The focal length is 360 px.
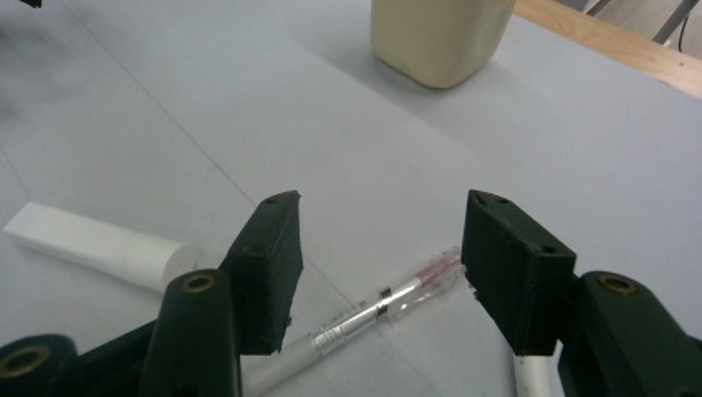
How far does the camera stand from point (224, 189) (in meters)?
0.211

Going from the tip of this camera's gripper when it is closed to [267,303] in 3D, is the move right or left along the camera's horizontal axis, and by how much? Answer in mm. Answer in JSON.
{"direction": "left", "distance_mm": 26}

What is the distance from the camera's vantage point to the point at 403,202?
209 millimetres

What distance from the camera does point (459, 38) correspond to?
0.224 meters

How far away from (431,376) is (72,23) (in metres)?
0.385

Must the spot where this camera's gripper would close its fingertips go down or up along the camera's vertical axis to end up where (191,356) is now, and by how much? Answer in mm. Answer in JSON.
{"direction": "down", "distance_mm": 16}

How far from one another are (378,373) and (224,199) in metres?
0.124

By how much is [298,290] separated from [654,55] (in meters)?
0.392

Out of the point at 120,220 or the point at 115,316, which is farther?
the point at 120,220

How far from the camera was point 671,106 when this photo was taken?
0.865ft

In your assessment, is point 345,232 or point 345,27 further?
point 345,27

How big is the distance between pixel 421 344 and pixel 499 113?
17.3 centimetres

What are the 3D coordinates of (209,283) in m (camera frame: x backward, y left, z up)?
(-0.067, 0.026, -0.016)

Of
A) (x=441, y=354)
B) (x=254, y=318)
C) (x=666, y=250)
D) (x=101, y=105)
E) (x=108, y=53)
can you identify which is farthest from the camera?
(x=108, y=53)

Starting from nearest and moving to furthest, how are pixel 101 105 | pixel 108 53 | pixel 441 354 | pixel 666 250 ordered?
pixel 441 354
pixel 666 250
pixel 101 105
pixel 108 53

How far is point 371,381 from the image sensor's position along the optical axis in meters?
0.155

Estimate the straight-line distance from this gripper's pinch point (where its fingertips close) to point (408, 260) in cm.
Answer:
8.3

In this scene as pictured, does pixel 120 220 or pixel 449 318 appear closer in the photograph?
pixel 449 318

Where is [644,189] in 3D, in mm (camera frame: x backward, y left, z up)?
(-219, -181, 5)

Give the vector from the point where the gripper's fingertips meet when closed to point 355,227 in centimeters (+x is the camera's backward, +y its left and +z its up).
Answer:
(-8.6, 0.6, -1.0)

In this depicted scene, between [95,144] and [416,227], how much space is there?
20.9 centimetres

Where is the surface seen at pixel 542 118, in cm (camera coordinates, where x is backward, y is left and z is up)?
(-25.3, -13.6, 5.6)

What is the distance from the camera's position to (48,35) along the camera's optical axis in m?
0.295

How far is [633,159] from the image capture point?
233 mm

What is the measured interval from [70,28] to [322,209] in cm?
28.3

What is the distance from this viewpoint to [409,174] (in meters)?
0.221

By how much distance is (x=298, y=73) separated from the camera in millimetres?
275
